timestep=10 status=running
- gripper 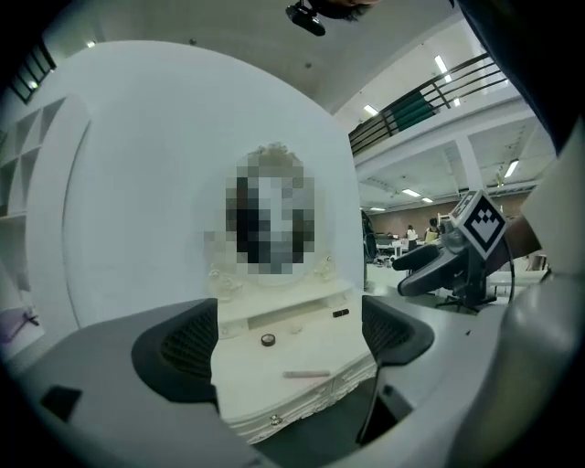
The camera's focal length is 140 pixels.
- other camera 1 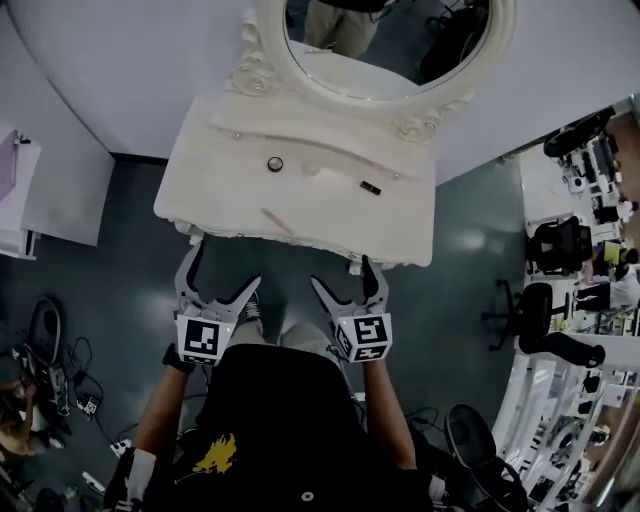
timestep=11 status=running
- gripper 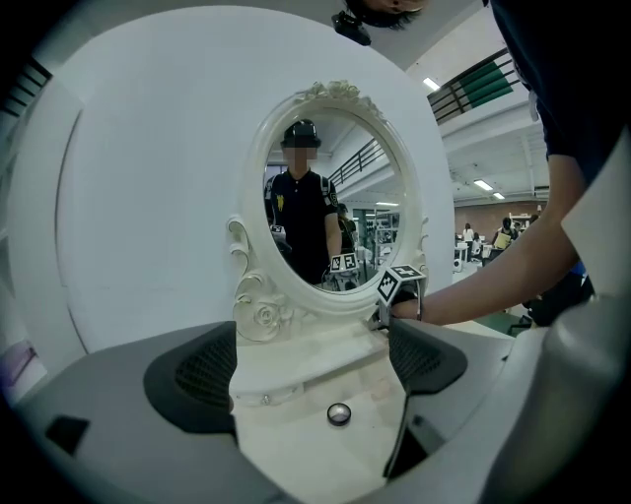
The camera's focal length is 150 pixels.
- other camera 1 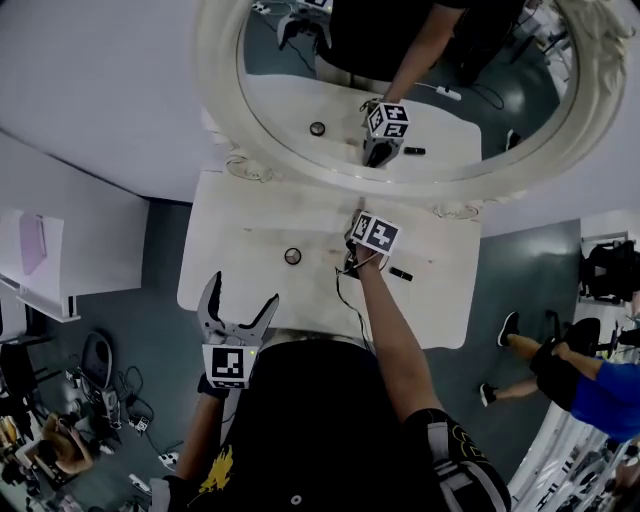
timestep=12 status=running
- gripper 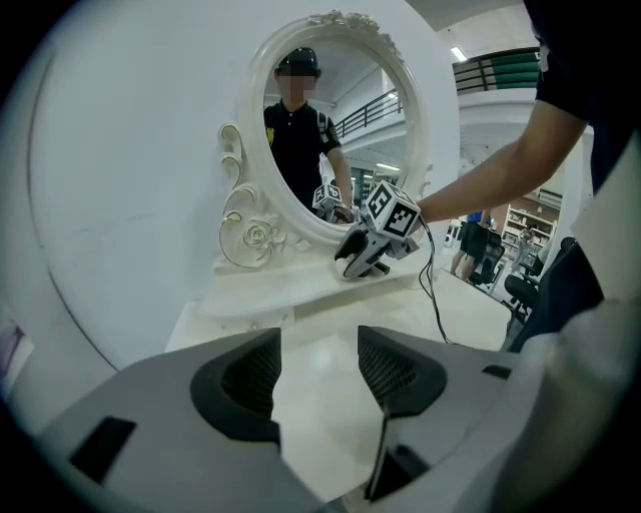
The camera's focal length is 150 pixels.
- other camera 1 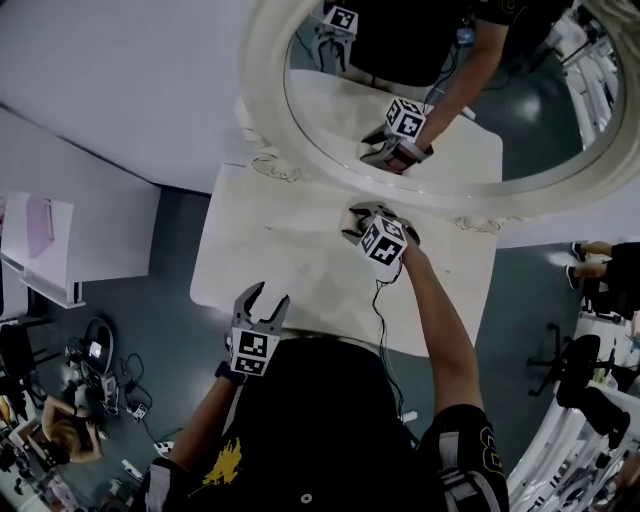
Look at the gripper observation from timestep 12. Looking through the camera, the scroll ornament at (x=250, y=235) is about 30.7 centimeters away.
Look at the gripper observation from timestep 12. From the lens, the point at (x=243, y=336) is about 7.6 centimeters away.
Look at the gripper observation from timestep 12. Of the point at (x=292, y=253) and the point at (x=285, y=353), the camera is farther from the point at (x=292, y=253).
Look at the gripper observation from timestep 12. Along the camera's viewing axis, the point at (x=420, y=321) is 34.6 centimeters out.
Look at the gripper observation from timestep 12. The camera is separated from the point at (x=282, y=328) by 31.1 centimeters.
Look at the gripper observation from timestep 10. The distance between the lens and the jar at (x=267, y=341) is 41.1 centimeters.
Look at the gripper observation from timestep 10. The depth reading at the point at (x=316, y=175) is 82.1 centimeters.
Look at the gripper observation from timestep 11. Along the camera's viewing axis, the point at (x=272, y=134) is 30.5 centimeters out.
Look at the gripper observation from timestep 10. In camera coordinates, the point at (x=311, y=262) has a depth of 74.3 centimeters.
